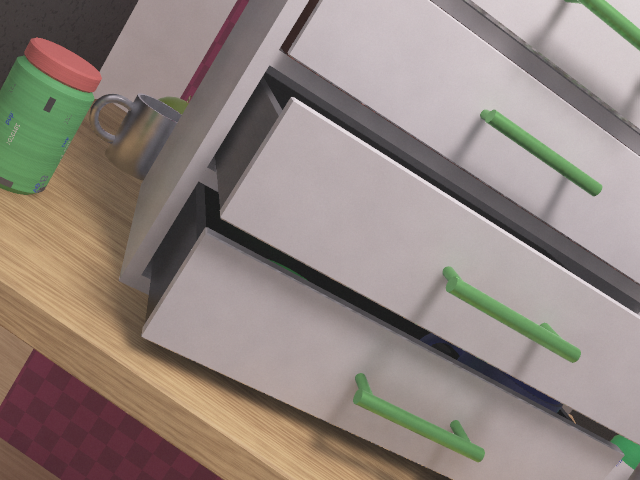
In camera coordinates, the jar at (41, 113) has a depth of 54.4 centimetres.
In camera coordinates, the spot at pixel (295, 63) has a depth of 50.8 centimetres.
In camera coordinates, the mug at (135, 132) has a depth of 77.0 centimetres.
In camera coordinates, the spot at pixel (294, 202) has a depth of 43.4 centimetres.
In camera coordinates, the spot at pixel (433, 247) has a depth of 46.2 centimetres.
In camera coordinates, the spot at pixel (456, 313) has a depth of 48.3 centimetres.
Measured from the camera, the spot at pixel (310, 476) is 46.4 centimetres away.
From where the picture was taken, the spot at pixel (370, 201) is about 44.2 centimetres away.
